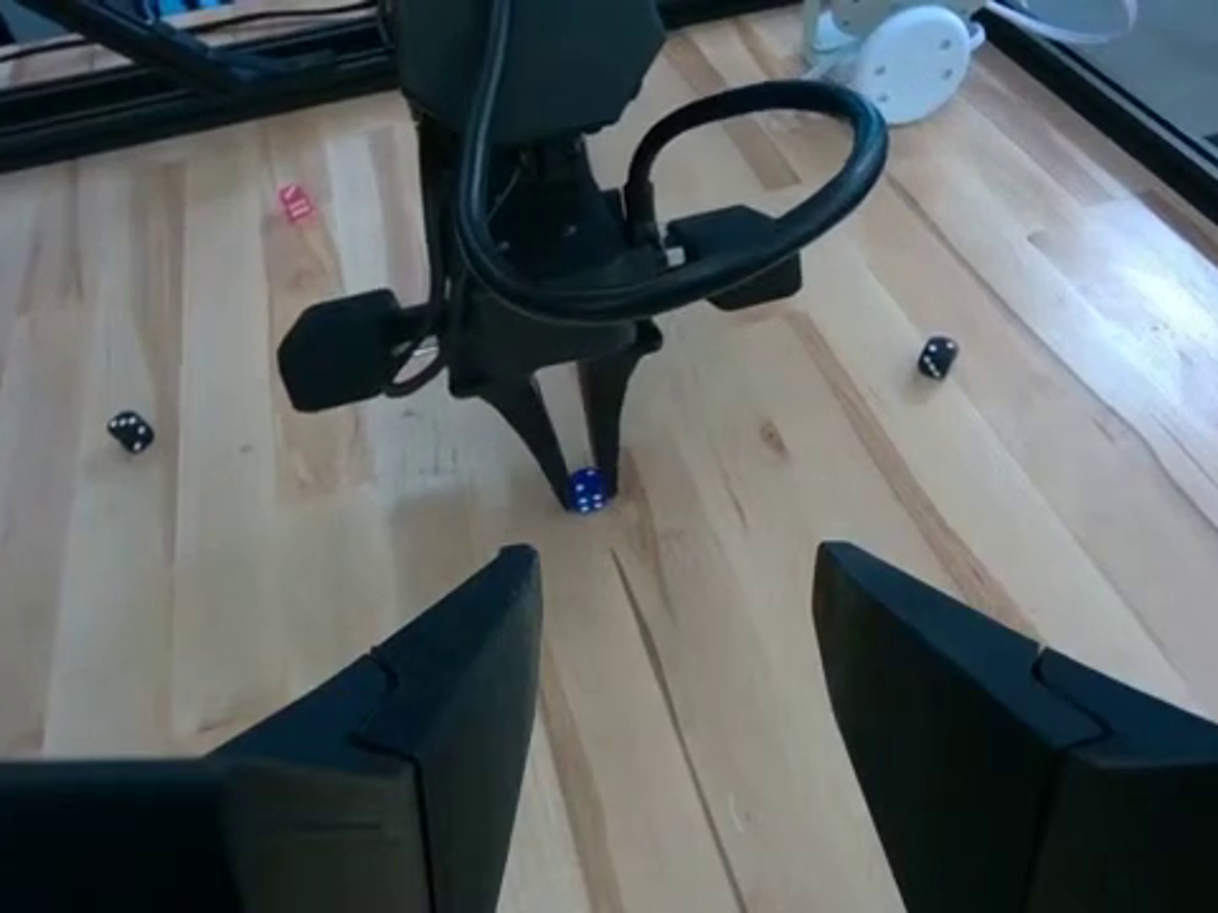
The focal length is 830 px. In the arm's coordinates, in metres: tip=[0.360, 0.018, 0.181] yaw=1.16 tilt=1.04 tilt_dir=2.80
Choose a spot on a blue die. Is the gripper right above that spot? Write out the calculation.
Blue die: at (584, 485)
Spot straight below the gripper: (722, 895)
Gap right in the picture ~ -0.045 m
Gap up in the picture ~ 0.151 m
Picture right, in the arm's axes = (cos(yaw), sin(yaw)) = (cos(1.16), sin(1.16)) = (0.399, 0.917)
Picture up, in the arm's axes = (-sin(yaw), cos(yaw)) = (-0.917, 0.399)
Move = gap right * picture right + gap up * picture up = -0.045 * (0.399, 0.917) + 0.151 * (-0.917, 0.399) = (-0.156, 0.019) m
Target = tip + move = (0.360, 0.018) + (-0.156, 0.019) = (0.204, 0.037) m
Distance to move = sqrt((-0.156)**2 + 0.019**2) = 0.157 m
Lined up (within 0.02 m)? 0.157 >= 0.02, so no
